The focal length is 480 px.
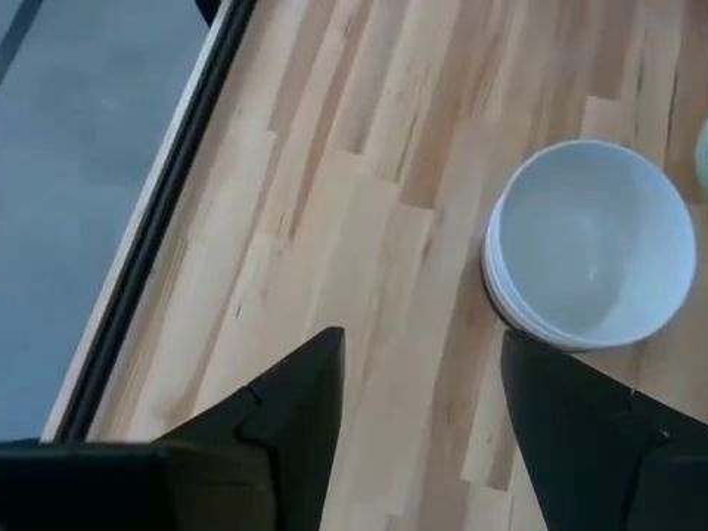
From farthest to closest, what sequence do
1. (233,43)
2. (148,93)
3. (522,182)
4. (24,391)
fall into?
1. (148,93)
2. (24,391)
3. (233,43)
4. (522,182)

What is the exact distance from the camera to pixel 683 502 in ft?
0.163

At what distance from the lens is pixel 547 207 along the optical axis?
0.381 m

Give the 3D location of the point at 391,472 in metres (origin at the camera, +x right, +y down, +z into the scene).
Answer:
(0.036, 0.194, 0.444)

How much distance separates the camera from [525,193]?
1.177ft

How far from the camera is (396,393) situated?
46.0 centimetres

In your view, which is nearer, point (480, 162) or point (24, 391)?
point (480, 162)

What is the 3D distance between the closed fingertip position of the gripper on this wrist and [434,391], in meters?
0.366

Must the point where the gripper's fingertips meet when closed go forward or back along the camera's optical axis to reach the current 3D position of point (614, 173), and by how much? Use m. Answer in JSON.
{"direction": "forward", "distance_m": 0.249}

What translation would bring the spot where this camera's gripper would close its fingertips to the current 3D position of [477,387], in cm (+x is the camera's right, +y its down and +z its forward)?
(10.0, 9.7, 34.2)

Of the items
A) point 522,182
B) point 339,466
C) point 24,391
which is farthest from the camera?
point 24,391

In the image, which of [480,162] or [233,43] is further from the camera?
[233,43]

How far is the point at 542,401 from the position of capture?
0.273ft

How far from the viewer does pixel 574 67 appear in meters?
0.514

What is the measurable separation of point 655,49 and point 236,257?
51.5 centimetres

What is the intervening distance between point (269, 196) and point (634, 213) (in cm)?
35.5

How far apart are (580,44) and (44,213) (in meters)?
1.802

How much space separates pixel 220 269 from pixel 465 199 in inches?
10.51

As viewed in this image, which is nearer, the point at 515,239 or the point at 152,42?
the point at 515,239

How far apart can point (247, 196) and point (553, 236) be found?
12.53 inches

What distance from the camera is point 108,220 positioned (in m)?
1.695

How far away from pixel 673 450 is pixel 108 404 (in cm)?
53.9

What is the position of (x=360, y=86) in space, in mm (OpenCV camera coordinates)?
(8, -204, 545)

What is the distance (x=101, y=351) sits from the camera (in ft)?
1.641

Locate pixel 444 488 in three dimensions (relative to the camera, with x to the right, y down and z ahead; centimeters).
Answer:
(8.4, 20.7, 43.4)

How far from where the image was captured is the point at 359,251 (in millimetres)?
497

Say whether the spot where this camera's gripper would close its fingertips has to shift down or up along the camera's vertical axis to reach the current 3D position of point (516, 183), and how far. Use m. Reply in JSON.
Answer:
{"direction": "up", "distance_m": 0.080}
